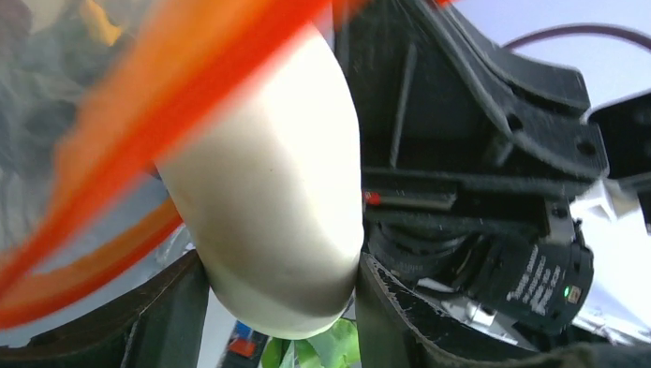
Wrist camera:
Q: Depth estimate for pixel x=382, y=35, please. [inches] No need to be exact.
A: 5 in.
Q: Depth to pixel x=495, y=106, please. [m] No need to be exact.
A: 0.14 m.
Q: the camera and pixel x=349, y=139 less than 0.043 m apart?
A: No.
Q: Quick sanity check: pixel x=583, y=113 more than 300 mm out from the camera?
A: No.
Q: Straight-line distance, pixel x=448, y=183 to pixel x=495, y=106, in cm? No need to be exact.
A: 3 cm.
